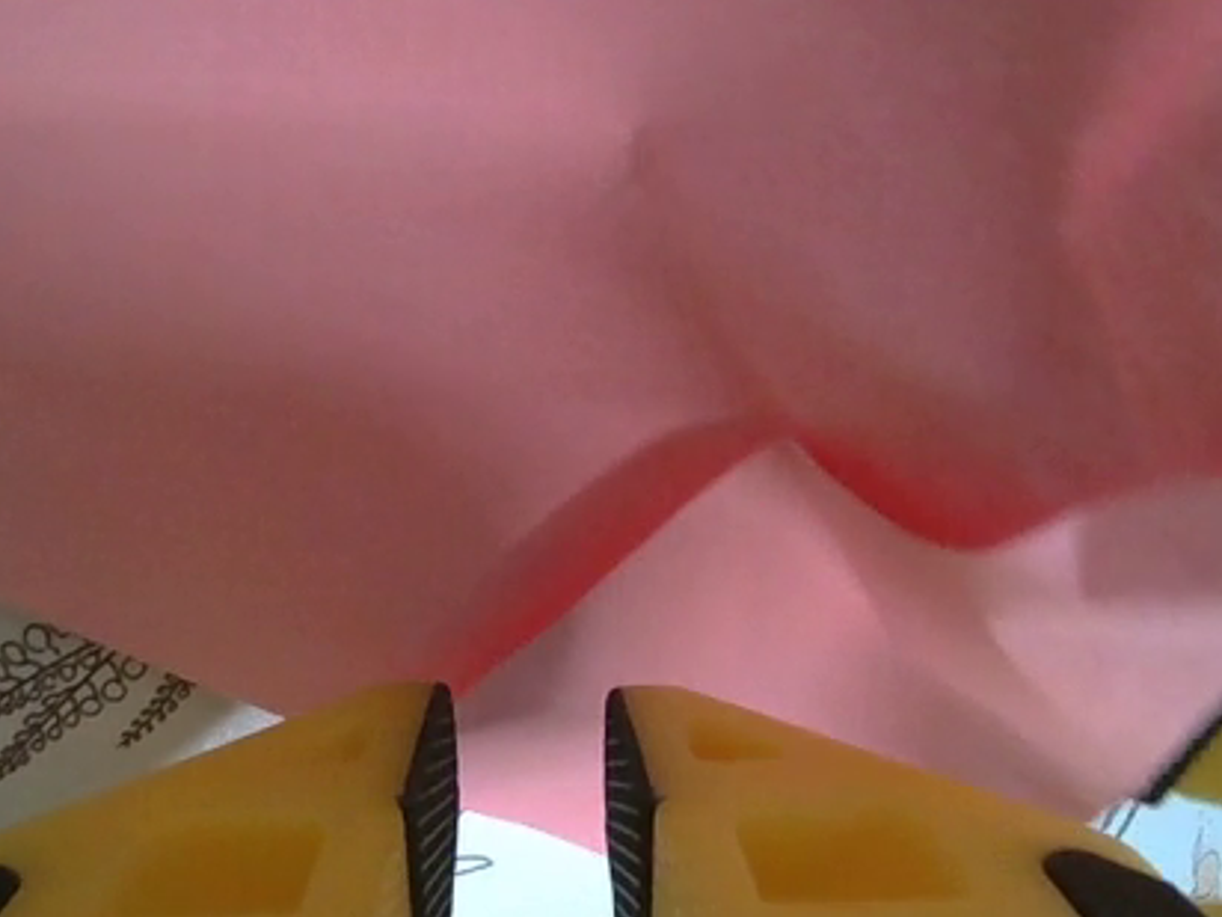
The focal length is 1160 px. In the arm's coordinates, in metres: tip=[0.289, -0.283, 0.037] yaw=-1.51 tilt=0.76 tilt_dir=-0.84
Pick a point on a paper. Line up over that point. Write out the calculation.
Paper: pixel (440, 45)
Going straight down, the gripper lands at: (416, 681)
Gap right in the image ≈ 0.003 m
Gap up in the image ≈ 0.059 m
Image right, in the arm's axes = (cos(yaw), sin(yaw)) = (cos(-1.51), sin(-1.51)) = (0.061, -0.998)
Image up, in the arm's axes = (-sin(yaw), cos(yaw)) = (0.998, 0.061)
Move = gap right × image right + gap up × image up = 0.003 × (0.061, -0.998) + 0.059 × (0.998, 0.061) = (0.059, 0.001) m
New position = tip + move = (0.289, -0.283) + (0.059, 0.001) = (0.348, -0.282) m
Length of the move = √(0.059² + 0.001²) = 0.059 m
Lined up before moving (within 0.02 m)? 0.059 ≥ 0.02, so no
